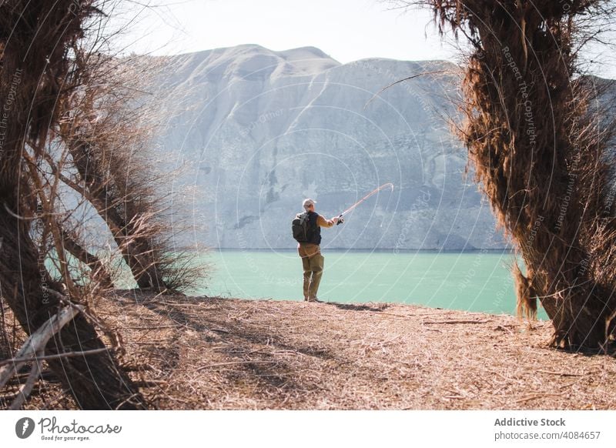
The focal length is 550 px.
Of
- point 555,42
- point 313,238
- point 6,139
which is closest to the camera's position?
point 6,139

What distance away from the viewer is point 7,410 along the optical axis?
390 centimetres

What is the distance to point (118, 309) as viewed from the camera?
708cm

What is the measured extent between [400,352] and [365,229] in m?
45.8

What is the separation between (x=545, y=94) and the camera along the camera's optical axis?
5770 mm

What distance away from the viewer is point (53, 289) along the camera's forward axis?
440 cm

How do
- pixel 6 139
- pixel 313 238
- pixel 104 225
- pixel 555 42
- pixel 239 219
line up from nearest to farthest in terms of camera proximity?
1. pixel 6 139
2. pixel 555 42
3. pixel 104 225
4. pixel 313 238
5. pixel 239 219

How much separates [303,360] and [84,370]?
2.02m

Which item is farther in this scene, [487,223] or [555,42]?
[487,223]

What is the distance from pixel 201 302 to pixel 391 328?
9.63 ft

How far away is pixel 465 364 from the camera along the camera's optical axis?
548cm

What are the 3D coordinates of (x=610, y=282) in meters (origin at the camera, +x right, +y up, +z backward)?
(3.27, -0.64, -5.96)

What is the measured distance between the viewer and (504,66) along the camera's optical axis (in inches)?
229

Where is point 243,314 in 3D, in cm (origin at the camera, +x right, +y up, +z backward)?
(-88, -124, -756)

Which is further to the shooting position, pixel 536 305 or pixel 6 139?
pixel 536 305

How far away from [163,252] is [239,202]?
42.5m

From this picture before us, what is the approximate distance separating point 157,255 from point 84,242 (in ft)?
14.4

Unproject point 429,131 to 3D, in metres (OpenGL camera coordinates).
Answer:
(12.01, 9.19, -54.72)

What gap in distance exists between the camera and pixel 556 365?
5.51 metres

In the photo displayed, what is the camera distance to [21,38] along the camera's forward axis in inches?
173

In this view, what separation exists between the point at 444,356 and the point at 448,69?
3.30 m

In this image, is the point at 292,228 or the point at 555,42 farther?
the point at 292,228

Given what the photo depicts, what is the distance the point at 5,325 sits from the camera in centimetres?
511
